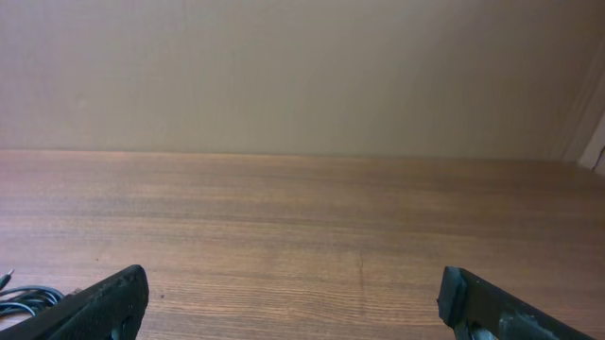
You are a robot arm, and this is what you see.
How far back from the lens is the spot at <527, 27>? Around 50.8 cm.
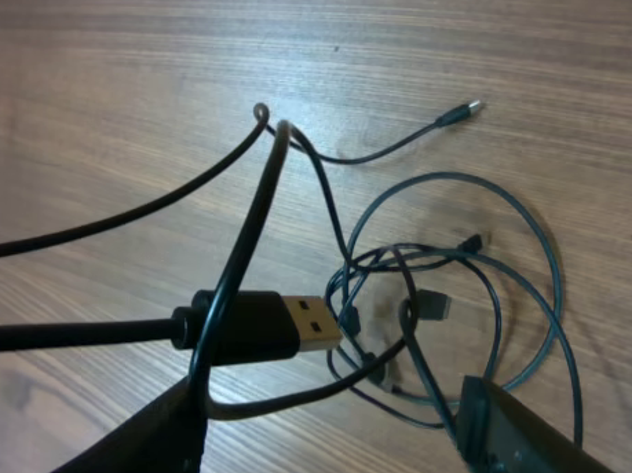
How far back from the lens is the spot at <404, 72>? Around 29.0 cm.
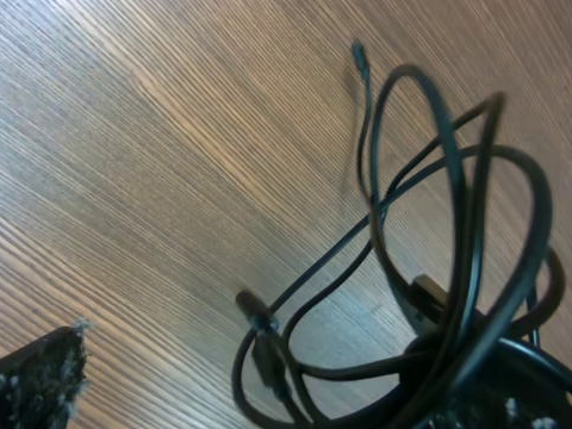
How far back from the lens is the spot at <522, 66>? Around 30.4 cm.
